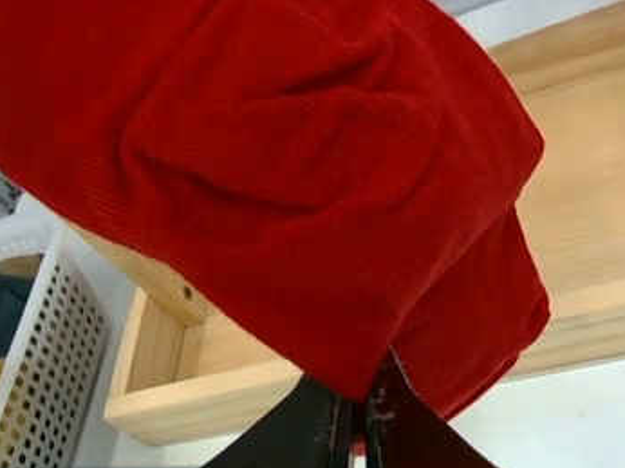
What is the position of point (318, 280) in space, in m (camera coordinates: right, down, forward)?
(0.001, 0.007, 0.102)

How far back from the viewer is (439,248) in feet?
0.37

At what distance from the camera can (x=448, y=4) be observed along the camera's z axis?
25.91 inches

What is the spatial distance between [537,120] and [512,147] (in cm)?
39.6

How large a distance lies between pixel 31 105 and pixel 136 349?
1.349 feet

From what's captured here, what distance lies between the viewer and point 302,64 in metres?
0.10

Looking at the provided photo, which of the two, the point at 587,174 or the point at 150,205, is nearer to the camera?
the point at 150,205

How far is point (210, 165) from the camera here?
9.9 cm

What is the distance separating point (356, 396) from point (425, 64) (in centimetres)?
5.5

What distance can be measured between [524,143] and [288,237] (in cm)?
5.8

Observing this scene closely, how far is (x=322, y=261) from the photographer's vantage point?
0.10m

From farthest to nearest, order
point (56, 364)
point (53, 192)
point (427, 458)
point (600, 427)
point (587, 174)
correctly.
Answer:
point (56, 364) > point (587, 174) > point (600, 427) > point (53, 192) > point (427, 458)

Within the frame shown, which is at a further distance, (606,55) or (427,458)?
(606,55)

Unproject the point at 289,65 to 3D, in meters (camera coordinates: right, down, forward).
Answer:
(-0.003, -0.024, 0.103)

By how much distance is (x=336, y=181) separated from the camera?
4.07 inches

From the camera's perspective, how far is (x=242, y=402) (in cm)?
43.7

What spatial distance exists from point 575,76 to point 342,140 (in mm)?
448

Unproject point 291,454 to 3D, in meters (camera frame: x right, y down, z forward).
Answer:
(-0.002, 0.027, 0.085)

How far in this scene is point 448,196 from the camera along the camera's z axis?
113 millimetres

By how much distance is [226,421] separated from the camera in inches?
18.05

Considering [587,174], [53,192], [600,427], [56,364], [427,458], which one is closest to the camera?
[427,458]

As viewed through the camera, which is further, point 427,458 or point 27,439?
point 27,439

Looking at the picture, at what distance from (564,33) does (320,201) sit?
0.43 metres
